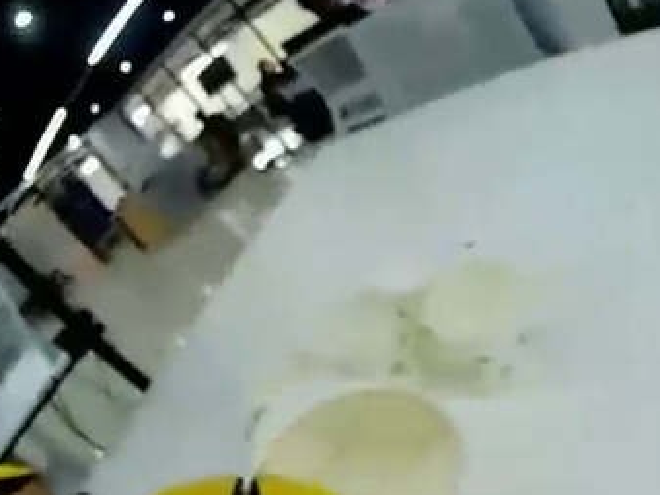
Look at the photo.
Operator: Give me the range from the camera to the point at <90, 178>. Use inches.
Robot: About 200.1in.
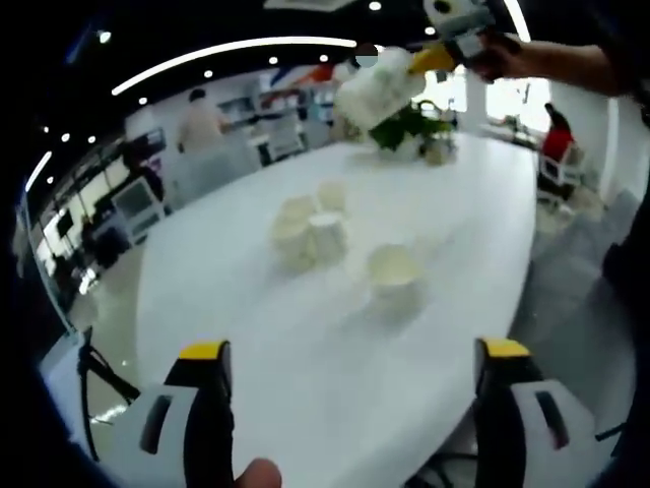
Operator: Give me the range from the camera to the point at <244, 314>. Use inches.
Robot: About 12.3in.
